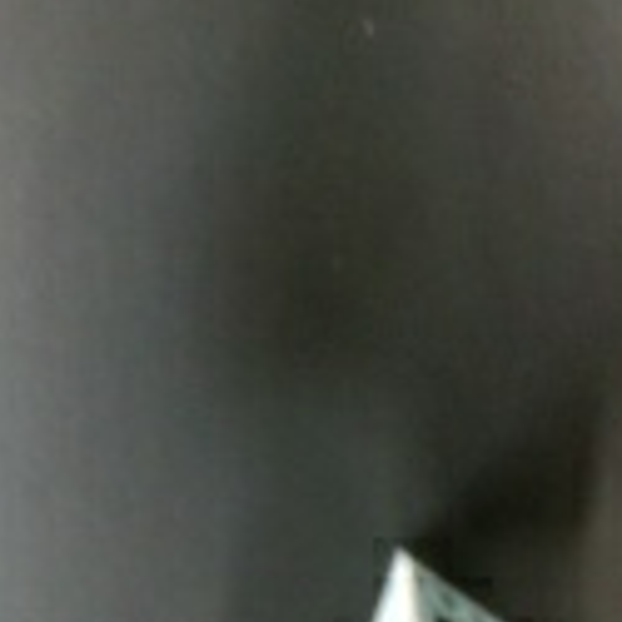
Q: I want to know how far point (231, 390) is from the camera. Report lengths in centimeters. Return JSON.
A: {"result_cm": 10.1}
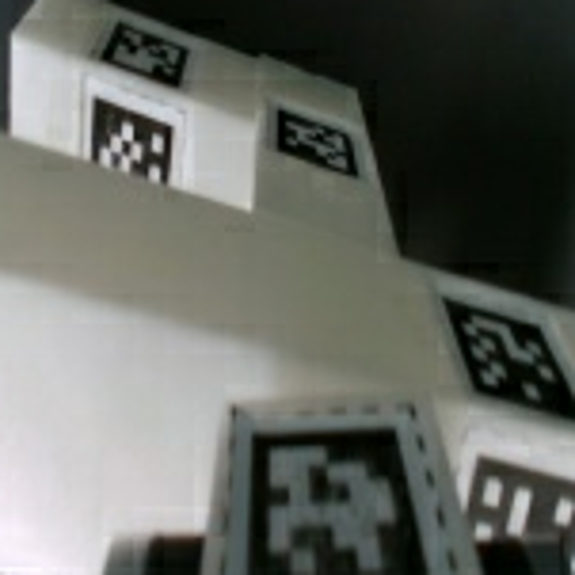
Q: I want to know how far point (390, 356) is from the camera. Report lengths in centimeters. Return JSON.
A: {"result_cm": 9.8}
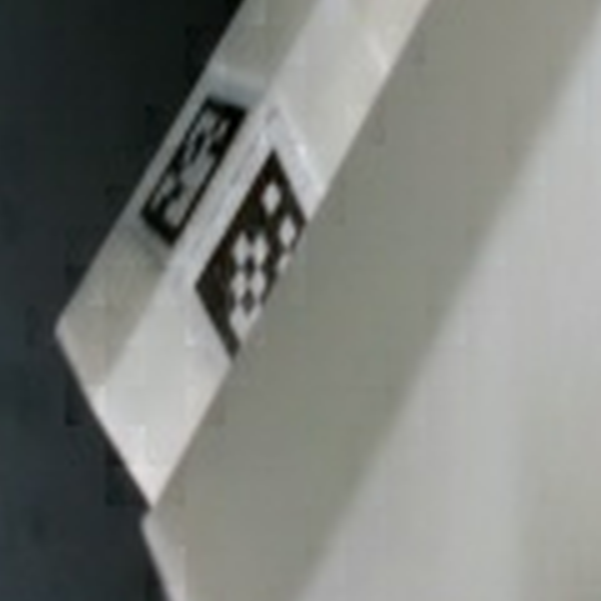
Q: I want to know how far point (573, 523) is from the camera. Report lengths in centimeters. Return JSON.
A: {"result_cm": 9.9}
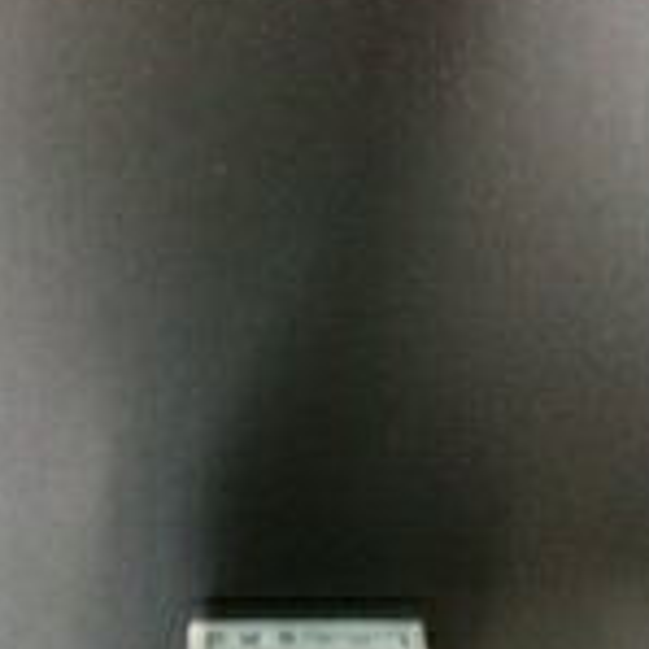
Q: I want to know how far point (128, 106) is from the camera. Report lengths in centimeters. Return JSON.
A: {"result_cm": 7.6}
